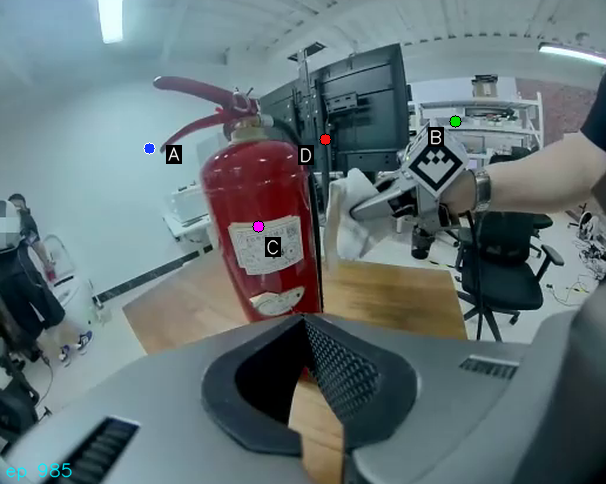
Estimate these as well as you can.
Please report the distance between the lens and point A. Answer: 146.1 centimetres.
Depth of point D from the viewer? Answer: 91.0 centimetres.
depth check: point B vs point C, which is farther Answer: Point B.
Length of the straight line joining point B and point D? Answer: 299.1 centimetres.
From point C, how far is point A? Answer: 237.1 centimetres.
